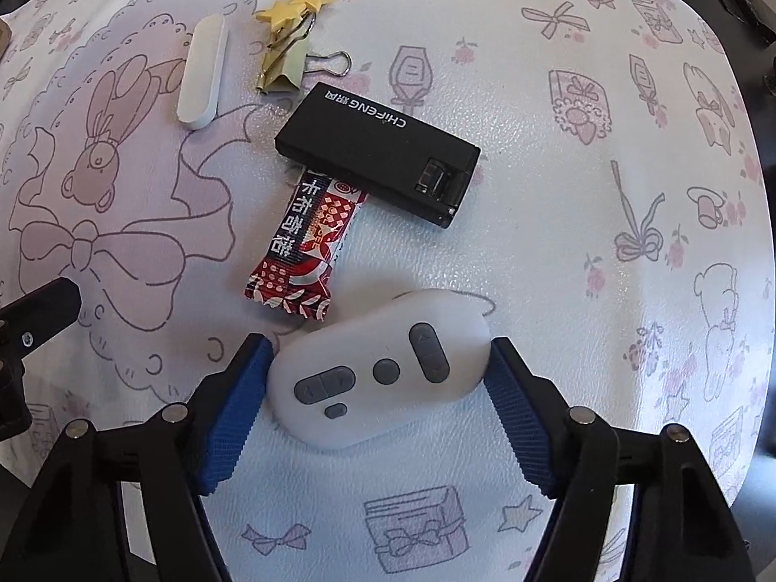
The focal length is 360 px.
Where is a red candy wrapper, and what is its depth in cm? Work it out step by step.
Position in the image: (291, 279)
Opposite edges: (283, 309), (328, 176)
Span in the image = √((328 - 283)² + (309 - 176)²) = 140 px
Physical span ≈ 4.8 cm
Distance from the camera = focal length · physical span / span in the image = 360 · 4.8 / 140 = 12.3 cm
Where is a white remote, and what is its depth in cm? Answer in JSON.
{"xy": [359, 378], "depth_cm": 10.6}
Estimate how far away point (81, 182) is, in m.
0.134
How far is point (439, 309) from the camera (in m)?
0.112
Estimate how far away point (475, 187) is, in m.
0.131
